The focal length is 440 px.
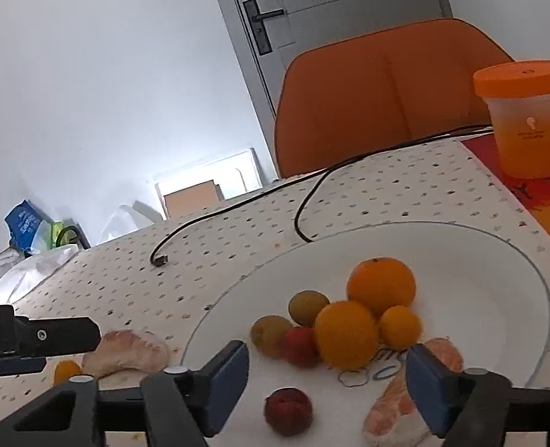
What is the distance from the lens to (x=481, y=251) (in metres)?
0.24

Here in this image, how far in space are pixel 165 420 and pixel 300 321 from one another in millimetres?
193

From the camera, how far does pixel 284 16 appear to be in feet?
5.20

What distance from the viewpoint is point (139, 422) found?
3.37 inches

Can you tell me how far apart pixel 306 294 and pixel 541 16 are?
3.610 ft

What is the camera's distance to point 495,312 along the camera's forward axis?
0.694 ft

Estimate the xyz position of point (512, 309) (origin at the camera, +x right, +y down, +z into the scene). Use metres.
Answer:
(0.123, 0.044, 0.201)

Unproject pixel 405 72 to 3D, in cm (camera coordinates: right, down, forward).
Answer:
(23.4, -28.2, 75.0)

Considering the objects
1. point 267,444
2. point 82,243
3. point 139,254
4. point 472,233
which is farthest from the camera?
point 82,243

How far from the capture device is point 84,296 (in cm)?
49.0

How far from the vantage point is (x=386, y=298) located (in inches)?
9.83

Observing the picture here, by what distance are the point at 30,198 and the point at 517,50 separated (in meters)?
2.16

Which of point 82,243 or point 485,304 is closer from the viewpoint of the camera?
point 485,304

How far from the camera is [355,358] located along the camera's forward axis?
0.23 meters

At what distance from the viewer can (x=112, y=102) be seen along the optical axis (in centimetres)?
175.9

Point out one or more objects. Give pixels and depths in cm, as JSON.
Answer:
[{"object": "pomelo segment", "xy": [398, 419], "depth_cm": 17.1}, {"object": "orange-lidded cup", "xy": [527, 117], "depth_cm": 34.9}, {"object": "white plate", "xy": [489, 270], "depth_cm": 23.3}]

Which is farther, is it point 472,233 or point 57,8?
point 57,8

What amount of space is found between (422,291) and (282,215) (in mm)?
250
